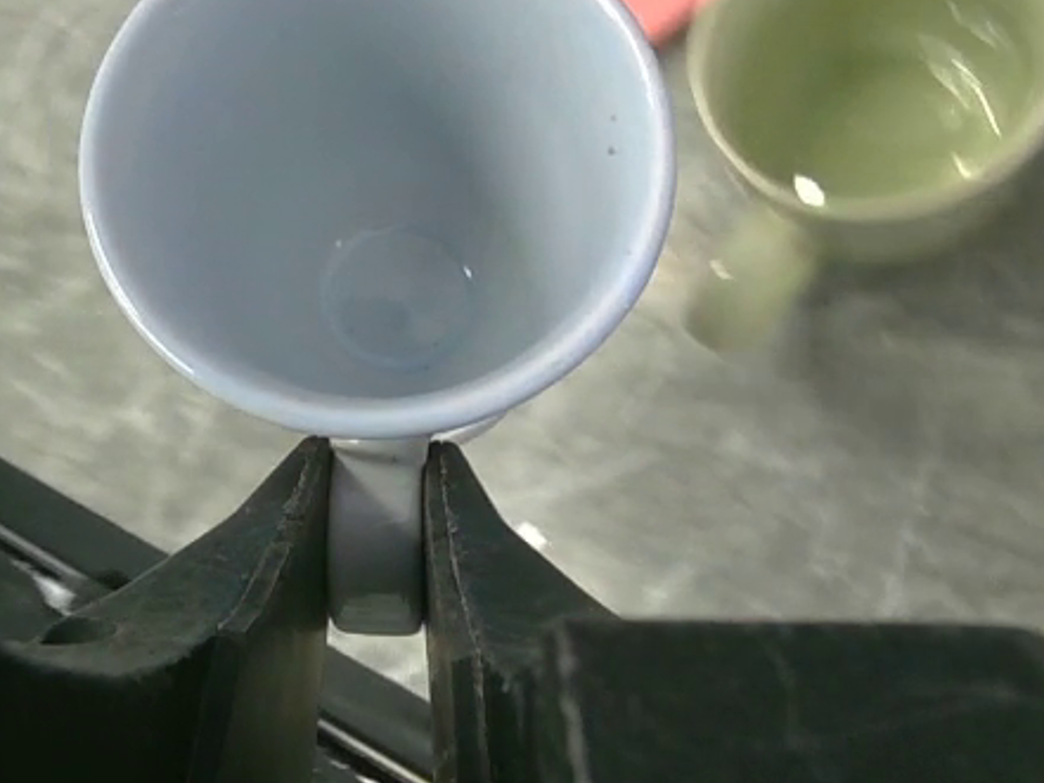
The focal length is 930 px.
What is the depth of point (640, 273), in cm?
12.6
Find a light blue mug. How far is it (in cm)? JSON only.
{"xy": [375, 152], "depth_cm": 18.0}
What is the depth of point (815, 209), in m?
0.23
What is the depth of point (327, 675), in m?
0.37
